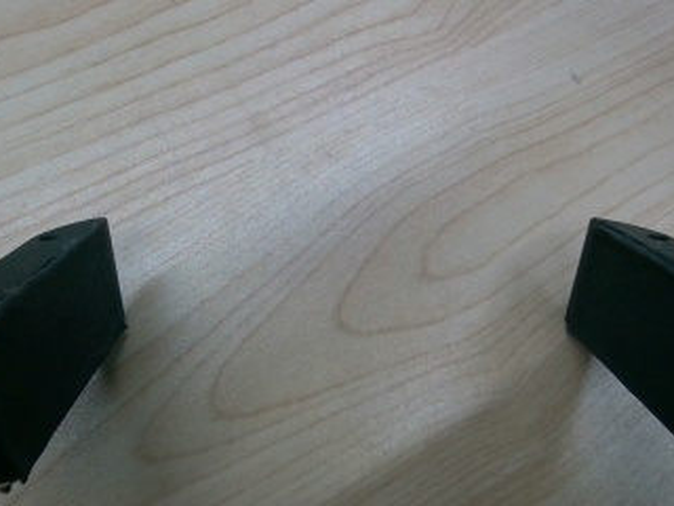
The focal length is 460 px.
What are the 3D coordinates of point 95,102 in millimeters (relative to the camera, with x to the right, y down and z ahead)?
(-60, -37, 109)

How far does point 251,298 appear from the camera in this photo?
94 mm

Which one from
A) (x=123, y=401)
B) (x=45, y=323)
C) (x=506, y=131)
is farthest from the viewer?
(x=506, y=131)

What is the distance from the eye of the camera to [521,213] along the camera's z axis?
106 mm

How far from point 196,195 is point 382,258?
44 mm

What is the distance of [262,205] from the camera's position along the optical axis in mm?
102

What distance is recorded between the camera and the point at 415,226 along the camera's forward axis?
4.04 inches

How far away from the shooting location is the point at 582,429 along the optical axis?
8.9 cm

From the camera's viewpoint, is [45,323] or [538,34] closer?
[45,323]

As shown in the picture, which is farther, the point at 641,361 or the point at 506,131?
the point at 506,131

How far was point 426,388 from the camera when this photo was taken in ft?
0.295

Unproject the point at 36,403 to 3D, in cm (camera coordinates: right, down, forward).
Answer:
(-4.0, 2.0, 5.9)

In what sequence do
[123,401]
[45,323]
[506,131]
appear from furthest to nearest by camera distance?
[506,131] > [123,401] > [45,323]

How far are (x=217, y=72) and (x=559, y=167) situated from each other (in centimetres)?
8.7

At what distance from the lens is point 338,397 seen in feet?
0.289

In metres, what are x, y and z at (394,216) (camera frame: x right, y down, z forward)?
(0.013, -0.008, 0.103)

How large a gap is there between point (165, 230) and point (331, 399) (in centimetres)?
5.0

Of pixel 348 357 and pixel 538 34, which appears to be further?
pixel 538 34

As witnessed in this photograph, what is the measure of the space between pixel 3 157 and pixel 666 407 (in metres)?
0.139

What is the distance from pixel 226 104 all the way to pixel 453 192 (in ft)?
0.194

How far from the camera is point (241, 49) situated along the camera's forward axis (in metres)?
0.118

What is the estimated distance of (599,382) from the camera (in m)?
0.093

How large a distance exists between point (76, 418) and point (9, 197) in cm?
5.2
